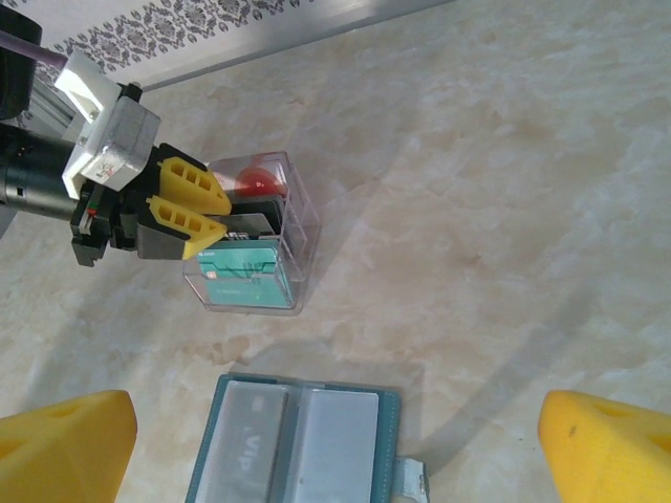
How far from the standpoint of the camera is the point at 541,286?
0.287 m

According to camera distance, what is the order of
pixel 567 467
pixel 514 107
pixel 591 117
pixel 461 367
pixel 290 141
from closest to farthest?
pixel 567 467, pixel 461 367, pixel 591 117, pixel 514 107, pixel 290 141

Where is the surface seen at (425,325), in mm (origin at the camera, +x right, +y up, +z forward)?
(67, -52, 307)

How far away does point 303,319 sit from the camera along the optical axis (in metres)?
0.352

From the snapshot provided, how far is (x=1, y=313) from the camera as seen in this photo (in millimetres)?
546

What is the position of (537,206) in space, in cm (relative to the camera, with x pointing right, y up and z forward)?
(15.5, 3.8, 31.6)

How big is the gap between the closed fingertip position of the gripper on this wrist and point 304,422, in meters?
0.224

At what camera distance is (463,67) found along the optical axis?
0.419 metres

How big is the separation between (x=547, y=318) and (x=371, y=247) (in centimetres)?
14.8

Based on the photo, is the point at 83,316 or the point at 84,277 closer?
the point at 83,316

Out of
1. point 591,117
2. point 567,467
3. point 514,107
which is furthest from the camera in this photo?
point 514,107

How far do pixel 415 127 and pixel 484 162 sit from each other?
0.086 metres

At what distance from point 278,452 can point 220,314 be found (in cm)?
14.7

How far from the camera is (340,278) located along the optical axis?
35.7 centimetres

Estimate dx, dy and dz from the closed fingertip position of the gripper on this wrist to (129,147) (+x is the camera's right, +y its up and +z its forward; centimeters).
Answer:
(-11.7, 9.6, 13.7)

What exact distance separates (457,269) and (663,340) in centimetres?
13.2

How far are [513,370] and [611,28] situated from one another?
32.6 cm

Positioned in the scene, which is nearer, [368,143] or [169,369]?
[169,369]

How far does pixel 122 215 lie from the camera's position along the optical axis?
27.5 centimetres

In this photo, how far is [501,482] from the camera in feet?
0.795

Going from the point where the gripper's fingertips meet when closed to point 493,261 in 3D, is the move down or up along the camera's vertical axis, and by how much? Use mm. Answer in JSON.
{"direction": "up", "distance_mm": 31}

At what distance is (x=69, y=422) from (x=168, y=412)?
324 mm

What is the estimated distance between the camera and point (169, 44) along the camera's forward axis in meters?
0.633

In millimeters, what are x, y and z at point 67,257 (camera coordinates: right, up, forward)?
(-359, -2, 547)

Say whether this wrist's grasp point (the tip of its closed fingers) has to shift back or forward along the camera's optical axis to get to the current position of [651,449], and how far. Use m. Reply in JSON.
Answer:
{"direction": "back", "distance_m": 0.028}

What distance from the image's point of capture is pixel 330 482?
0.272 meters

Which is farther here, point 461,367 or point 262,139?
point 262,139
